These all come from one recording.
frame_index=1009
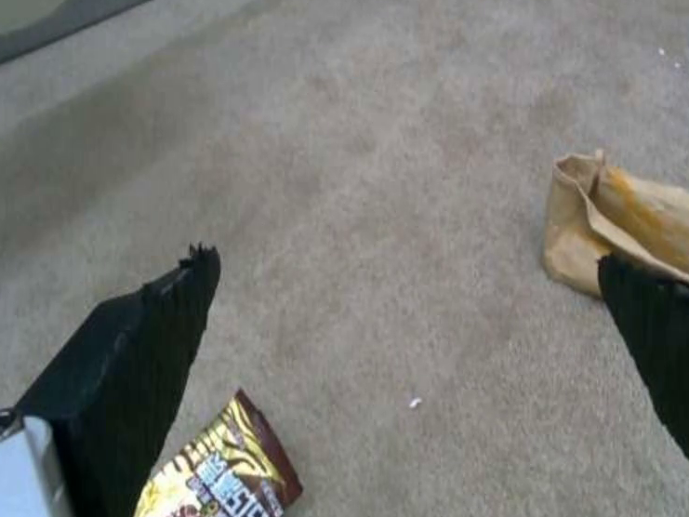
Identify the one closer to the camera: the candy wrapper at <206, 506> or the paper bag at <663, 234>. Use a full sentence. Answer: Of the candy wrapper at <206, 506> and the paper bag at <663, 234>, the shallower in depth is the candy wrapper.
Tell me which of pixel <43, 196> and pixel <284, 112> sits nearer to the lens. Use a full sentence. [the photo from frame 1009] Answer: Of pixel <43, 196> and pixel <284, 112>, the camera is closer to pixel <43, 196>.
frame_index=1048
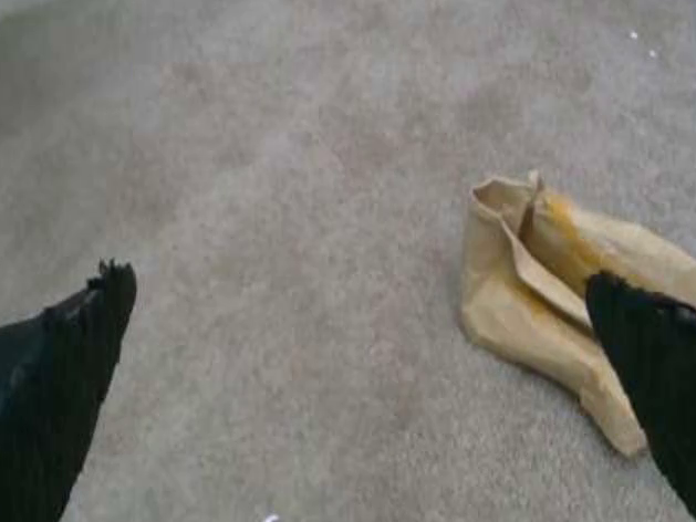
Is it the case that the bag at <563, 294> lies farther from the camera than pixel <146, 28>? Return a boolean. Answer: false
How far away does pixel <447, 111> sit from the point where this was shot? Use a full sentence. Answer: Pixel <447, 111> has a depth from the camera of 53.7 cm.
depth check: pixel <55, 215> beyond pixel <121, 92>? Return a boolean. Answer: false
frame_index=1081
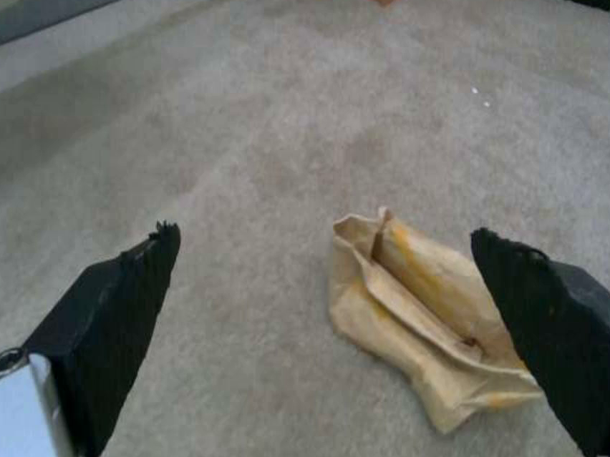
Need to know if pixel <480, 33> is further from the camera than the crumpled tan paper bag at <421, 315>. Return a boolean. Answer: true
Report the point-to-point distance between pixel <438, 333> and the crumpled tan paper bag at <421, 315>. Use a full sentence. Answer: The 3D distance between pixel <438, 333> and the crumpled tan paper bag at <421, 315> comes to 1.7 cm.
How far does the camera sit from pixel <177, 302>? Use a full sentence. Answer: The camera sees pixel <177, 302> at a depth of 33.3 cm.
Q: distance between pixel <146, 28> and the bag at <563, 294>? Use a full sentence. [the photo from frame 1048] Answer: The Euclidean distance from pixel <146, 28> to the bag at <563, 294> measures 49.5 cm.
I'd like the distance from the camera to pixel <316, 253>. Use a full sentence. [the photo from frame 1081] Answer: Pixel <316, 253> lies at roughly 37.4 cm from the camera.
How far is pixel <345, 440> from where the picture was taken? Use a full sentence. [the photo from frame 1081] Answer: From the lens, pixel <345, 440> is about 26.9 cm away.
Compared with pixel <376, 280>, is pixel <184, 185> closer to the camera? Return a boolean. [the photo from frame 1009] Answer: false
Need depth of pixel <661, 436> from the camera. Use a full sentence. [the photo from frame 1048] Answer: The z-distance from the camera to pixel <661, 436> is 10.1 cm.
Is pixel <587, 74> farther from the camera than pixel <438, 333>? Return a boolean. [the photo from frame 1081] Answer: true
